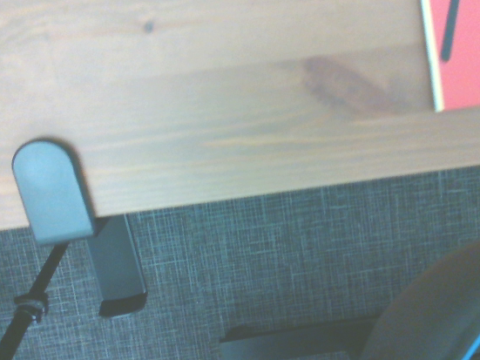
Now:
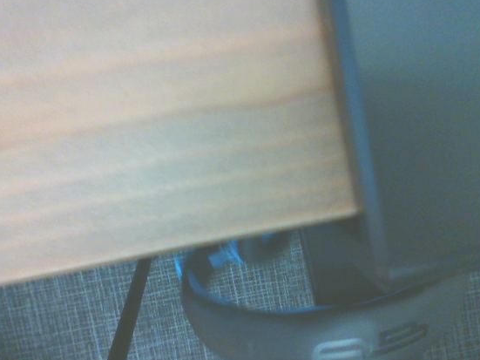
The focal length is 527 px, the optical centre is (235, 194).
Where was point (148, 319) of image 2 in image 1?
[81, 259]
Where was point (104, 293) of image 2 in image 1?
hidden
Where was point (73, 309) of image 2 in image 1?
[22, 249]
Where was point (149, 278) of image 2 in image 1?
hidden
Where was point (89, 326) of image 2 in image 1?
[35, 263]
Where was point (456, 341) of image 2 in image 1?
[319, 285]
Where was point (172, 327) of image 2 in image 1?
hidden
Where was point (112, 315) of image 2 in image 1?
hidden
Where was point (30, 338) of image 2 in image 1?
out of view
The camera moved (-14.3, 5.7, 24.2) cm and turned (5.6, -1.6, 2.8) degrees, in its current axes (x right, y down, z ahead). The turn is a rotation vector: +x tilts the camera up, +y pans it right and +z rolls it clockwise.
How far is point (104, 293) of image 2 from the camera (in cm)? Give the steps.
In image 1: hidden, so can't triangulate
Depth by eye ≈ 90.4 cm
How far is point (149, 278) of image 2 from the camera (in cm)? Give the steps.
In image 1: hidden, so can't triangulate
Depth by eye ≈ 88.0 cm
